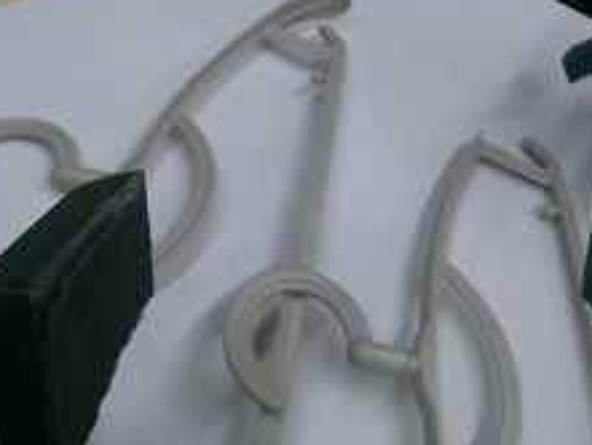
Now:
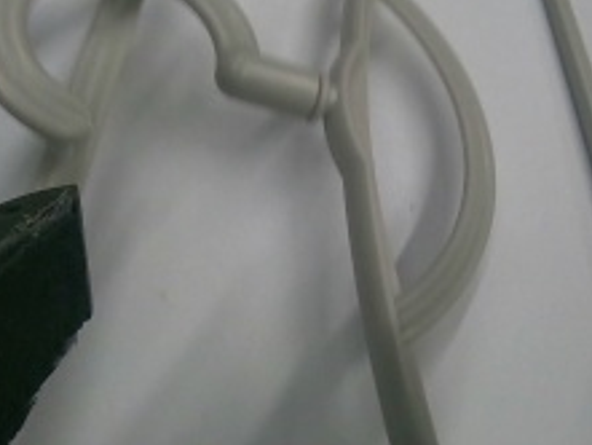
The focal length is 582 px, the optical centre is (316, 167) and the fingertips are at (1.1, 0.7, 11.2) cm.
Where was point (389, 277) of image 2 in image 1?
out of view
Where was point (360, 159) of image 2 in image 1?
[433, 407]
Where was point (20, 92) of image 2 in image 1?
[252, 383]
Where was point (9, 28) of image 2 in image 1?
[243, 341]
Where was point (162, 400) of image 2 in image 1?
out of view
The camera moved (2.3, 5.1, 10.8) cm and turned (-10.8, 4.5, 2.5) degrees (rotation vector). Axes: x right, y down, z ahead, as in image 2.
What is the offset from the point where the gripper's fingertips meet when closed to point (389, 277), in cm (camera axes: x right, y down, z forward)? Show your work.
Same point in image 1: out of view, so can't triangulate
Depth ≈ 14.5 cm
Right of the camera = (x − centre x) × depth ÷ focal length = (389 − 316) × 14.5 ÷ 582 = 1.8 cm
Down from the camera = (y − centre y) × depth ÷ focal length = (277 − 167) × 14.5 ÷ 582 = 2.7 cm
Offset = (right, down, depth) − fingertips = (1.8, 2.7, 14.5) − (1.1, 0.7, 11.2) = (0.7, 2.0, 3.3) cm
Between the fingers? no
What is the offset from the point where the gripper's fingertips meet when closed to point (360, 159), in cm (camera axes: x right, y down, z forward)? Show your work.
Same point in image 1: (433, 407)
Lens distortion: small
Without the rotation = (433, 407) rotated by (10.8, -4.5, -2.5) degrees = (388, 281)
Shift in y = 281 − 159 = 122 px
Pixels from centre = 281 − 167 = 114 px
Depth = (focal length × move down − pixels from centre × move ahead) ÷ shift = (582 × 5.1 − 114 × 10.8) ÷ 122 = (2968.2 − 1231.2) ÷ 122 = 1737 ÷ 122 = 14.2 cm
Right of the camera = (x − centre x) × depth ÷ focal length = (360 − 316) × 14.2 ÷ 582 = 1.1 cm
Down from the camera = (y − centre y) × depth ÷ focal length = (159 − 167) × 14.2 ÷ 582 = -0.2 cm
Offset = (right, down, depth) − fingertips = (1.1, -0.2, 14.2) − (1.1, 0.7, 11.2) = (0.0, -0.9, 3.0) cm
Between the fingers? no
